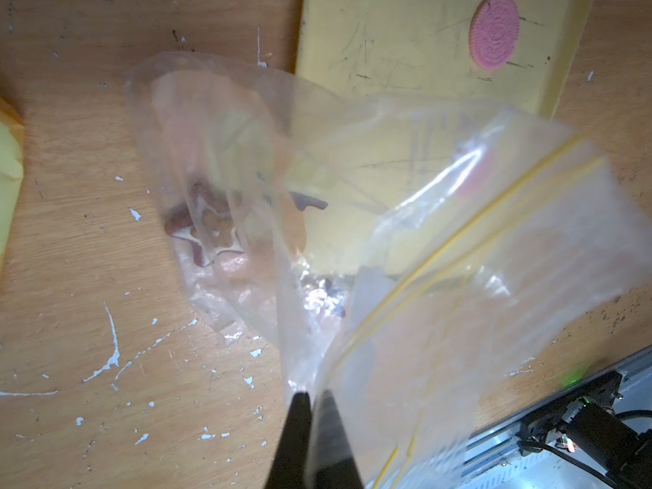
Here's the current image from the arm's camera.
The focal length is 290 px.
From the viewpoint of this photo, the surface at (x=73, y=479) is 20.6 cm away.
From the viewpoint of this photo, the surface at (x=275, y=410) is 26.1 cm away.
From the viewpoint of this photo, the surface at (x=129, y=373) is 19.8 cm away.
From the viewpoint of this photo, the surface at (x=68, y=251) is 16.0 cm away.
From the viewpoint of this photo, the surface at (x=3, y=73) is 12.7 cm away.
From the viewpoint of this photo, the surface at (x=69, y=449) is 19.8 cm away.
